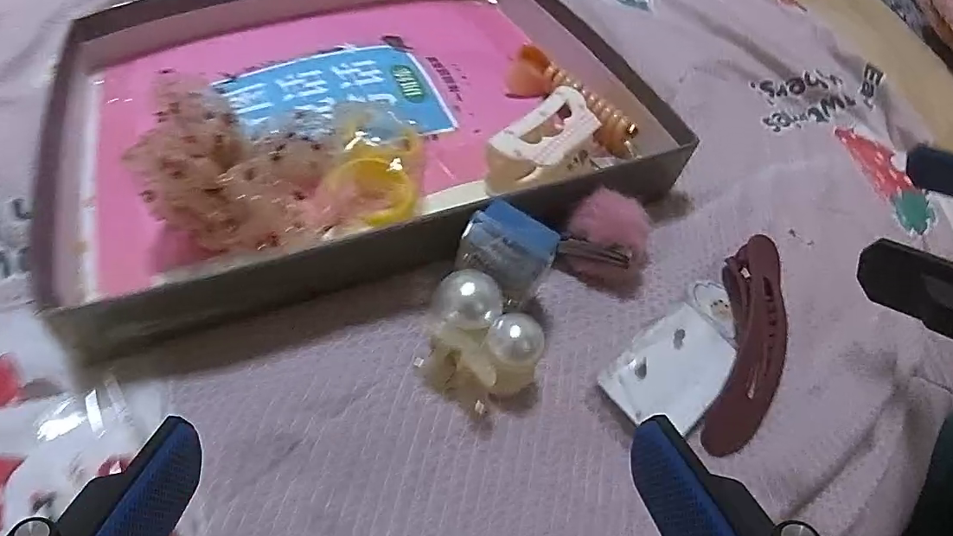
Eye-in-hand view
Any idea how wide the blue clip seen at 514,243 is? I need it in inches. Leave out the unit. 1.2
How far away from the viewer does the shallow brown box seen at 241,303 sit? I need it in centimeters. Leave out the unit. 18.8
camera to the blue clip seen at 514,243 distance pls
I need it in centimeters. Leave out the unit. 18.3
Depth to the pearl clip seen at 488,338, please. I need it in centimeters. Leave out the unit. 17.4
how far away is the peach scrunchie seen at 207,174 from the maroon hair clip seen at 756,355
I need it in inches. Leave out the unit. 9.4
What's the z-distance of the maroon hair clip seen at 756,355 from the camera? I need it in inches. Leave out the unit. 7.3
